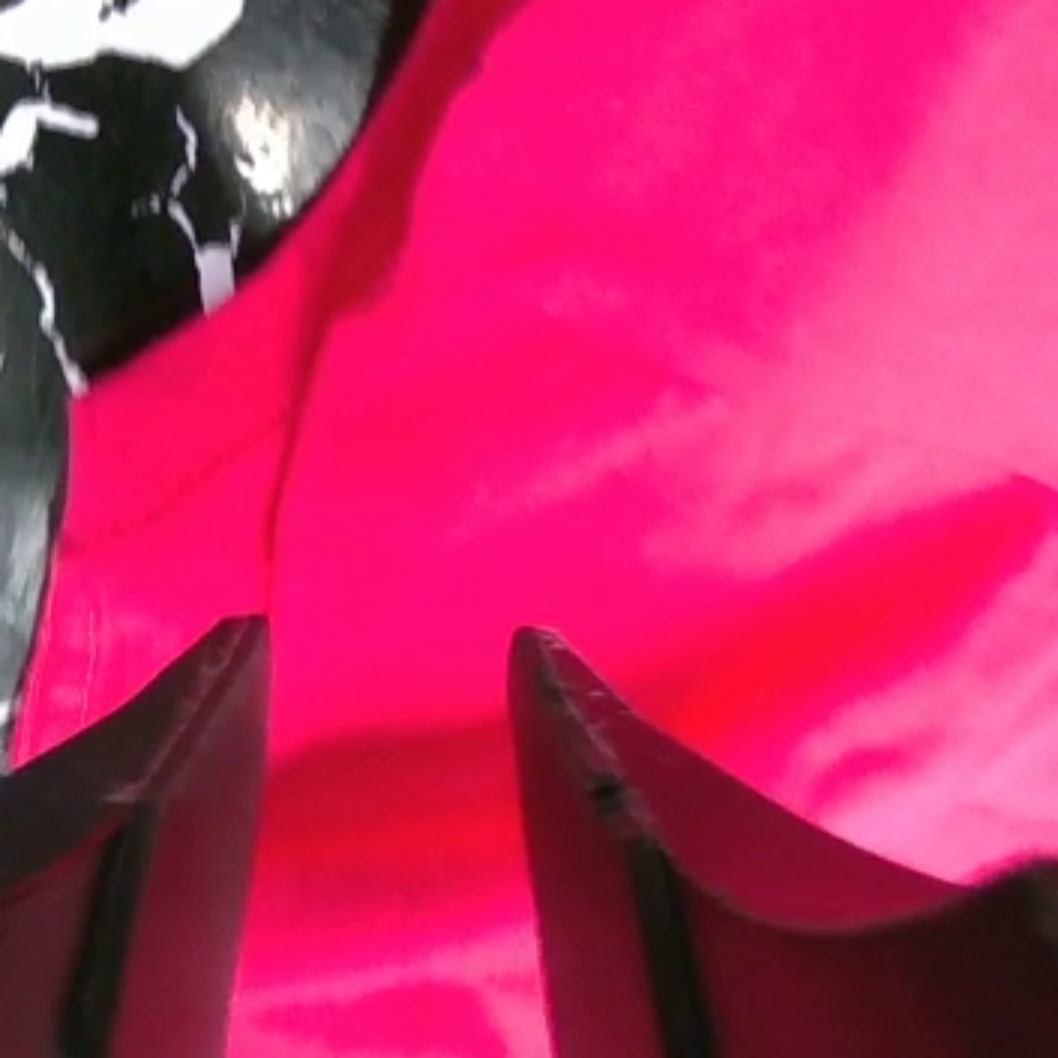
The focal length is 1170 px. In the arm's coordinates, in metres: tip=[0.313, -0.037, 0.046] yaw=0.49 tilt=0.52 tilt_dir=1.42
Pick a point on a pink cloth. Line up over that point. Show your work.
Pink cloth: pixel (813, 301)
Spot straight below the gripper: (319, 532)
Offset right in the image ~ 0.082 m
Offset up in the image ~ 0.030 m
Image right, in the arm's axes = (cos(yaw), sin(yaw)) = (cos(0.49), sin(0.49)) = (0.882, 0.471)
Image up, in the arm's axes = (-sin(yaw), cos(yaw)) = (-0.471, 0.882)
Move = offset right * image right + offset up * image up = 0.082 * (0.882, 0.471) + 0.030 * (-0.471, 0.882) = (0.058, 0.065) m
Target = tip + move = (0.313, -0.037) + (0.058, 0.065) = (0.371, 0.028) m
Distance to move = sqrt(0.058**2 + 0.065**2) = 0.087 m
Lined up before moving (within 0.02 m)? 0.087 >= 0.02, so no
